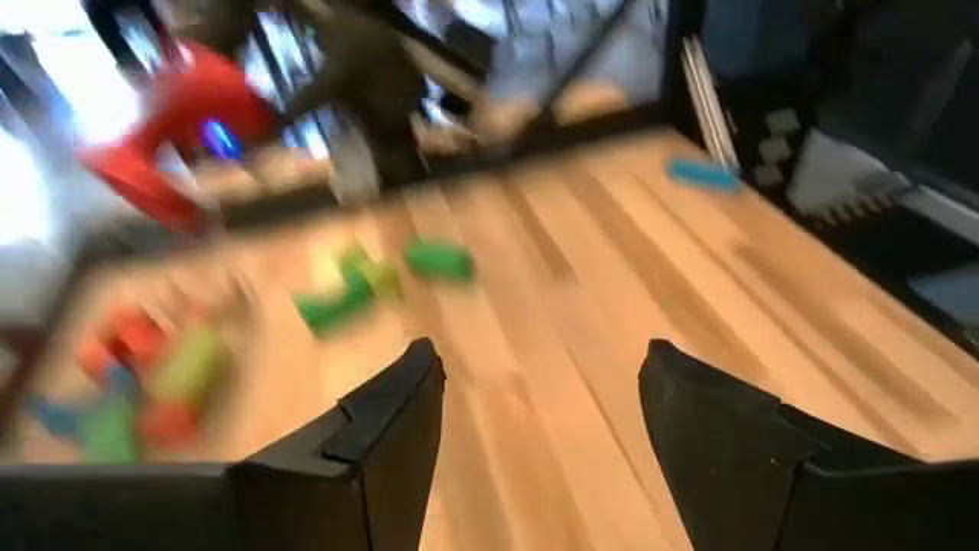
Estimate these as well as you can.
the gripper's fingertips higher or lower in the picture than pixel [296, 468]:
higher
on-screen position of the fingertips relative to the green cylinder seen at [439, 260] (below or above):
below
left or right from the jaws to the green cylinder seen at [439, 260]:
left
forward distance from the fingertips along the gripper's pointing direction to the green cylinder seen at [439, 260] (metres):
0.350
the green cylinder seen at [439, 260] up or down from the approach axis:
down
